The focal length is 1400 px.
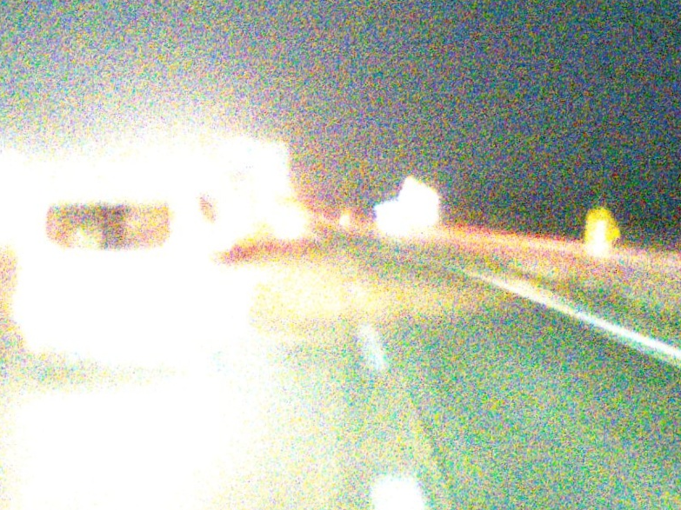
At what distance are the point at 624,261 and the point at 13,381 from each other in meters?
17.6

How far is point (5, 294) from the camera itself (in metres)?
11.2

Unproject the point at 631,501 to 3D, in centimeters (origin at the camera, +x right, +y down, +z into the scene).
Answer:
(163, 132, 785)

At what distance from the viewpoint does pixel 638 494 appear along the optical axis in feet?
26.2

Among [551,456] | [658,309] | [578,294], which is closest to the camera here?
[551,456]

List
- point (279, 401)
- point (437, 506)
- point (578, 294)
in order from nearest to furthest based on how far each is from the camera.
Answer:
1. point (437, 506)
2. point (279, 401)
3. point (578, 294)

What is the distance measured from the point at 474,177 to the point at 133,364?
6736cm

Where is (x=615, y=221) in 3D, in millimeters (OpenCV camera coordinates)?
(5301, -607, 26924)

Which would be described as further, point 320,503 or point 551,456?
point 551,456

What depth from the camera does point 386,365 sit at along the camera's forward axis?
14.8 meters

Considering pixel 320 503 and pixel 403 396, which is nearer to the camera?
pixel 320 503

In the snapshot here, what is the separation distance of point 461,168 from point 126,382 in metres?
67.3

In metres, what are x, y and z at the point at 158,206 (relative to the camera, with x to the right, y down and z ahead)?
(-1.46, -0.38, 11.34)

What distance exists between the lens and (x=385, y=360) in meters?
15.0

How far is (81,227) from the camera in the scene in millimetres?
11299

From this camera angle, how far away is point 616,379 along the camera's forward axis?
13.8 meters

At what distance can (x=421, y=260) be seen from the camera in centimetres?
7777

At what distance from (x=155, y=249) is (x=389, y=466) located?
3.34 meters

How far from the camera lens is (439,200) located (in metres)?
77.7

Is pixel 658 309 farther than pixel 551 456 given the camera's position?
Yes

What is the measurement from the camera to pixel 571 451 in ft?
30.9

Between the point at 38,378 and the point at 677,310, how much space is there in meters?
12.6

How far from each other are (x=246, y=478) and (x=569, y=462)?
6.94 feet
